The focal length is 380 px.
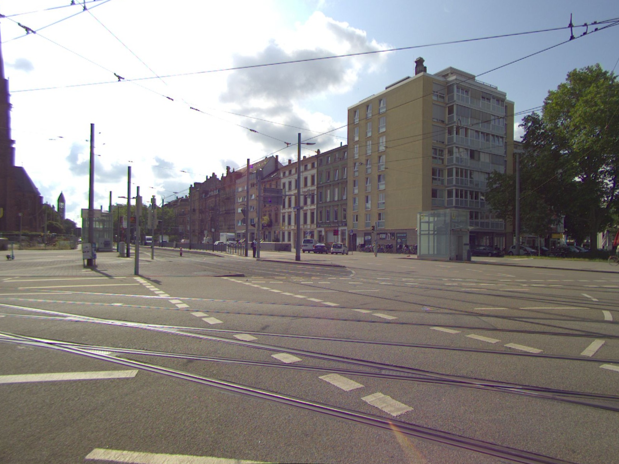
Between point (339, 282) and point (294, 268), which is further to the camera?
point (294, 268)

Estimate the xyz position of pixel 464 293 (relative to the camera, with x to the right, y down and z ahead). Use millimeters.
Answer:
(4612, 1758, 11609)

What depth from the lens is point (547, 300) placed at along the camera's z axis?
34.1ft

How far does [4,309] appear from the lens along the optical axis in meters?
7.53

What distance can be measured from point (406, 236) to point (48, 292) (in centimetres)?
4789

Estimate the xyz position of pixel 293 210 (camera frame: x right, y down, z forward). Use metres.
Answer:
(-3.43, -4.40, 79.22)

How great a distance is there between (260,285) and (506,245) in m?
57.8

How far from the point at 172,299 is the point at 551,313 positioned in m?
8.70

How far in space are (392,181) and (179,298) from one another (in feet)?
161

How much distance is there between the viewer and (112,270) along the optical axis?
1744 centimetres

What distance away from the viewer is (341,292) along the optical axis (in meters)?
11.3

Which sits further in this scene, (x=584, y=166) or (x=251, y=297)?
(x=584, y=166)

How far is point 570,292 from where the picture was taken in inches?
487

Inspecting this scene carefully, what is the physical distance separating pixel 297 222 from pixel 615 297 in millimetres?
67636

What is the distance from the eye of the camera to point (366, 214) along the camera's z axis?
197 ft

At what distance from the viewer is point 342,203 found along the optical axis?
6489 cm

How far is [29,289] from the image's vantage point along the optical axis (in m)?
10.4

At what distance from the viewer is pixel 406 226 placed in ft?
174

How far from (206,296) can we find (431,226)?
29310 millimetres

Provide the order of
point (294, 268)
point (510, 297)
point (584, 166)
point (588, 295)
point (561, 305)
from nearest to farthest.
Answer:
point (561, 305)
point (510, 297)
point (588, 295)
point (294, 268)
point (584, 166)

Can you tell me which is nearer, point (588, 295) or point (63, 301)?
point (63, 301)

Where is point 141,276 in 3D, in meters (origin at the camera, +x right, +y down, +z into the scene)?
(-6.49, 1.66, 14.40)

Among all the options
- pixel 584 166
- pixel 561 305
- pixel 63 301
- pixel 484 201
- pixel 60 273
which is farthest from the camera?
pixel 484 201
